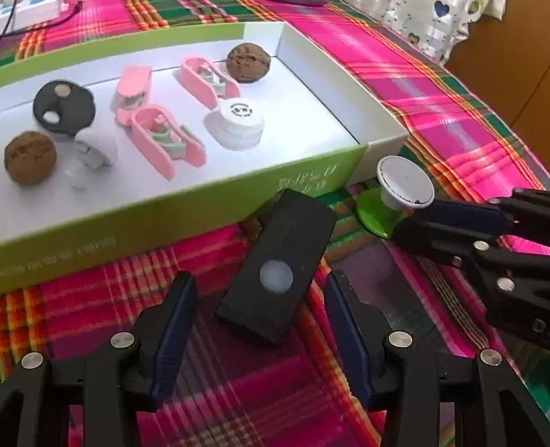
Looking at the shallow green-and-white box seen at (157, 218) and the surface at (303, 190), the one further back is the surface at (303, 190).
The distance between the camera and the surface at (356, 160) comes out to 15.7 cm.
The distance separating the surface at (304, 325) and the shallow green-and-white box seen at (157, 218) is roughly 7.5 cm.
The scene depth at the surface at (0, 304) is 9.9 cm.
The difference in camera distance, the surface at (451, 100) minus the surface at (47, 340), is 19.3 cm.
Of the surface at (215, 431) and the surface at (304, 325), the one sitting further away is the surface at (304, 325).
